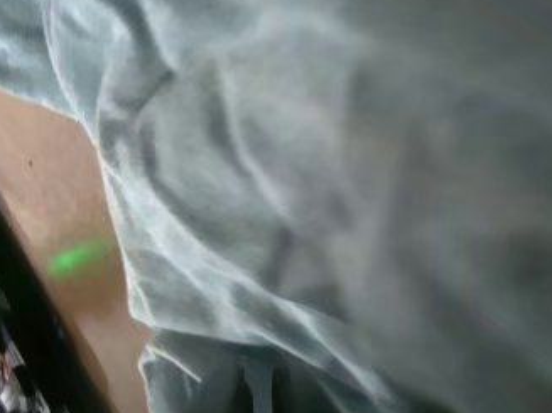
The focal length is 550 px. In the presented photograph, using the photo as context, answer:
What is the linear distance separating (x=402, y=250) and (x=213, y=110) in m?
0.037

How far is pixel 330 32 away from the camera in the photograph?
0.235ft

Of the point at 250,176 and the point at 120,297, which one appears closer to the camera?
the point at 250,176

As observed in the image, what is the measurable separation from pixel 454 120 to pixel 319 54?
0.066ft

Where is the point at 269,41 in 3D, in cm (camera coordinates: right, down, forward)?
(-0.1, -2.4, 7.9)

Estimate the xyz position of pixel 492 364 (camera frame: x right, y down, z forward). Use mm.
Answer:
(29, 21, 76)

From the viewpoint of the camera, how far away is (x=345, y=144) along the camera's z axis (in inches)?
3.01

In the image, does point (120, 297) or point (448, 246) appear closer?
point (448, 246)

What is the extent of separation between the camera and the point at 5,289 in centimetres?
37.9

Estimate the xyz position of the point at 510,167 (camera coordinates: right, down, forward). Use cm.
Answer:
(2.7, -0.5, 6.4)

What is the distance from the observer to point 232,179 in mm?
92

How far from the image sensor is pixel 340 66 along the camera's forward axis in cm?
7.2

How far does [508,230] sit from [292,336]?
47 millimetres

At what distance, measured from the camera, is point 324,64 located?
7.4cm

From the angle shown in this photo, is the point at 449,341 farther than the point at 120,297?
No

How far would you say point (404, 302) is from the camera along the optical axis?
82mm

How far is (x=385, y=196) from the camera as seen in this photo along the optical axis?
0.076 metres

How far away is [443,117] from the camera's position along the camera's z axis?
67 mm

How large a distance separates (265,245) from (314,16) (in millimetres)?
39

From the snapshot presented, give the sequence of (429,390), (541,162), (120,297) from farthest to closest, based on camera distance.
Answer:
(120,297), (429,390), (541,162)

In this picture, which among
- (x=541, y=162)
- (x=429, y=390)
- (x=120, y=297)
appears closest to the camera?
(x=541, y=162)

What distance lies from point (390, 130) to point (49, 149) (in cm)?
24.5

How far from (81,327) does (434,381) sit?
0.291 meters
